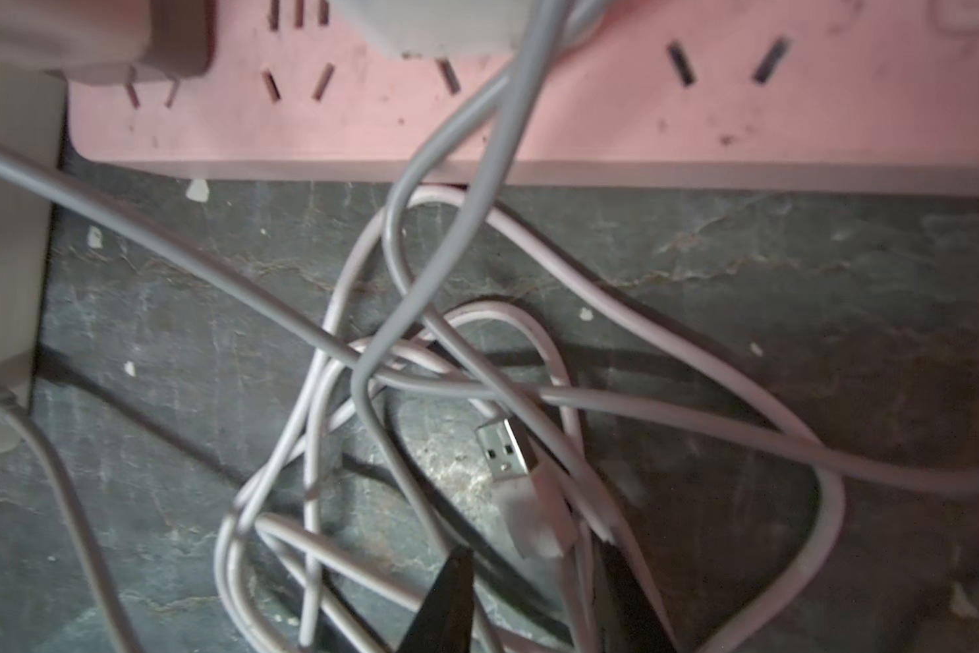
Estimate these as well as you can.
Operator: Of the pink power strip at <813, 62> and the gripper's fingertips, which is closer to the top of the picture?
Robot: The pink power strip at <813, 62>.
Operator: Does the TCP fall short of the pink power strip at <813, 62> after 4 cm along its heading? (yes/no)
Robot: No.
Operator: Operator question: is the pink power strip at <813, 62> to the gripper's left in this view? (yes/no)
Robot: No.
